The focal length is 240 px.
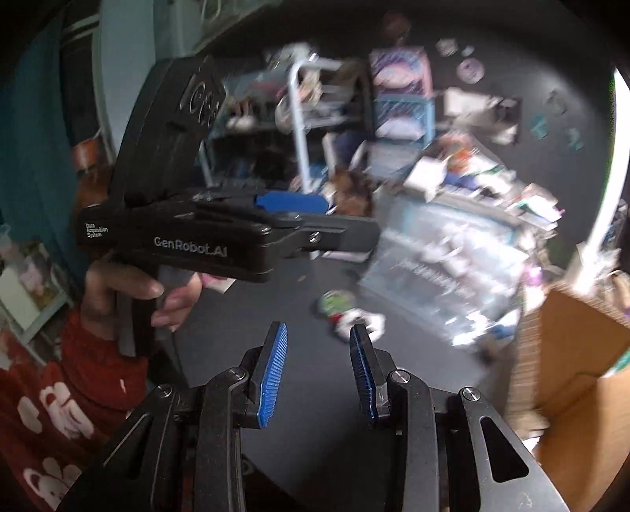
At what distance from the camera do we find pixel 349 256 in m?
0.471

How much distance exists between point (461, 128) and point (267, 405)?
564 mm

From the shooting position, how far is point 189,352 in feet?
1.063

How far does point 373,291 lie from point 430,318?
0.100 meters

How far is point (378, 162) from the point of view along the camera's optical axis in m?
0.397

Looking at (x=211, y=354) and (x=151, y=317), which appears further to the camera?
(x=211, y=354)

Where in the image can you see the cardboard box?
(571,355)

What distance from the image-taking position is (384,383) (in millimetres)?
76

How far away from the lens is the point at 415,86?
28.1 centimetres

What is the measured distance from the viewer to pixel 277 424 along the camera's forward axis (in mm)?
234

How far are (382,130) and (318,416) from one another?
0.432m

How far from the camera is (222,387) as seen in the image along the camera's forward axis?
0.230 feet

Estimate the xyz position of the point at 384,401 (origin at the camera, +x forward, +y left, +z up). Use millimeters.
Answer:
(70, -23, -44)

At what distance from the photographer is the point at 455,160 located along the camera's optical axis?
0.325m

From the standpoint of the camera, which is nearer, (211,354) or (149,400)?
(149,400)

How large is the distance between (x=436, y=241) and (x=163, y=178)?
34.6 cm

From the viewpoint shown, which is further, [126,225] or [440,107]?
[440,107]

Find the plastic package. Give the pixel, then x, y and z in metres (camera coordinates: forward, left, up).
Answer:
(445, 268), at (0.321, -0.193, 0.001)

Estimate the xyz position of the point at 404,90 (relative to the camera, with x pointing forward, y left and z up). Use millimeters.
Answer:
(295, -147, 288)
